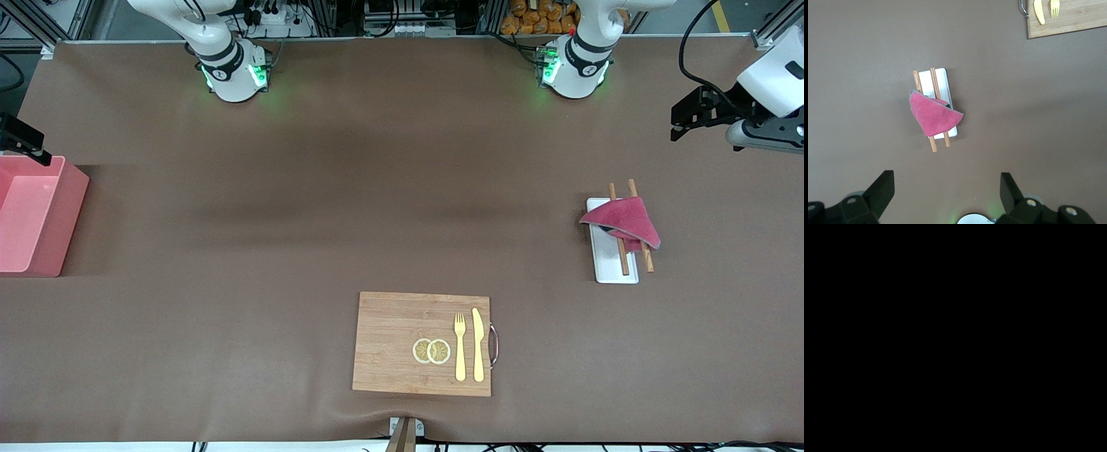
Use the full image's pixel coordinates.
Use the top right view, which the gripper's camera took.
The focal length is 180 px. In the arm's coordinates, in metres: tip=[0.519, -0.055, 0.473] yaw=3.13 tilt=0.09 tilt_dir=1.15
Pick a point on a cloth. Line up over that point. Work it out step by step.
Cloth: pixel (932, 114)
Where the gripper would land: (960, 108)
Offset right in the image ≈ -0.075 m
Offset up in the image ≈ 0.004 m
Image right, in the arm's axes = (cos(yaw), sin(yaw)) = (cos(3.13), sin(3.13)) = (-1.000, 0.012)
Image up, in the arm's axes = (-sin(yaw), cos(yaw)) = (-0.012, -1.000)
Move = offset right × image right + offset up × image up = -0.075 × (-1.000, 0.012) + 0.004 × (-0.012, -1.000) = (0.075, -0.005) m
New position = tip + move = (0.519, -0.055) + (0.075, -0.005) = (0.594, -0.060) m
Length of the move = √(0.075² + (-0.005)²) = 0.075 m
Lined up to begin with (within 0.02 m)? 0.075 ≥ 0.02, so no
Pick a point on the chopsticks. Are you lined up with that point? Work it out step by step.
Chopsticks: pixel (932, 140)
Where the gripper would land: (960, 108)
Offset right in the image ≈ -0.080 m
Offset up in the image ≈ -0.074 m
Image right, in the arm's axes = (cos(yaw), sin(yaw)) = (cos(3.13), sin(3.13)) = (-1.000, 0.012)
Image up, in the arm's axes = (-sin(yaw), cos(yaw)) = (-0.012, -1.000)
Move = offset right × image right + offset up × image up = -0.080 × (-1.000, 0.012) + (-0.074) × (-0.012, -1.000) = (0.081, 0.073) m
New position = tip + move = (0.519, -0.055) + (0.081, 0.073) = (0.600, 0.018) m
Length of the move = √(0.081² + 0.073²) = 0.109 m
Lined up (within 0.02 m)? 0.109 ≥ 0.02, so no
